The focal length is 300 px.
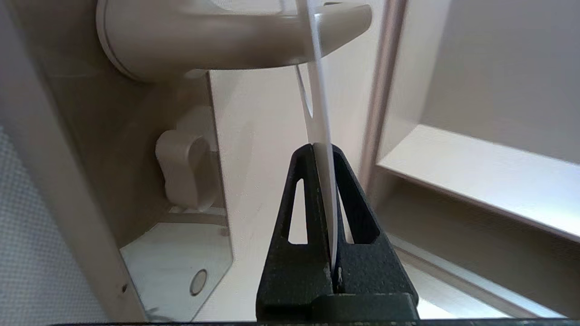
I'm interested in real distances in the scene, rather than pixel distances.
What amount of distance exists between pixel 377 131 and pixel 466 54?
20.62 inches

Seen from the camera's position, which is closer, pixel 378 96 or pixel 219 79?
pixel 219 79

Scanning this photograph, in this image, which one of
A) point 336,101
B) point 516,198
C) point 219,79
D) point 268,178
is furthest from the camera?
point 516,198

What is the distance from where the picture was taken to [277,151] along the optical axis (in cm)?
33.0

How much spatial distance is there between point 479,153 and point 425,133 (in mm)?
215

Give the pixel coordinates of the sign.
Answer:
(317, 99)

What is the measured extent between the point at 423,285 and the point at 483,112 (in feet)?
2.387

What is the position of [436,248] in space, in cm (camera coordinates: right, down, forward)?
(58.9, 33.5, 117.5)

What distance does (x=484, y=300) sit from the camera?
1044 millimetres

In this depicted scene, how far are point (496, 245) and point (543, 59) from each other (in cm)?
72.2

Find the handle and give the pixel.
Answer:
(235, 35)

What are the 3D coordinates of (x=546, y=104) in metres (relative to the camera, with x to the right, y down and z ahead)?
(0.928, -0.219, 1.056)

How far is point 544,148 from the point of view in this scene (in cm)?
111.7

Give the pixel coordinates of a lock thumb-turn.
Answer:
(183,174)

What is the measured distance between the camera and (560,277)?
110.7 cm

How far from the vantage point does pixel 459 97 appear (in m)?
1.214

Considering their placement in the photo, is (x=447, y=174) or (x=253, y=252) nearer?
(x=253, y=252)

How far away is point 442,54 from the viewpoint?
3.863ft

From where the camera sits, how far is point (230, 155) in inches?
10.05

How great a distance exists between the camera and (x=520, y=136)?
3.758ft
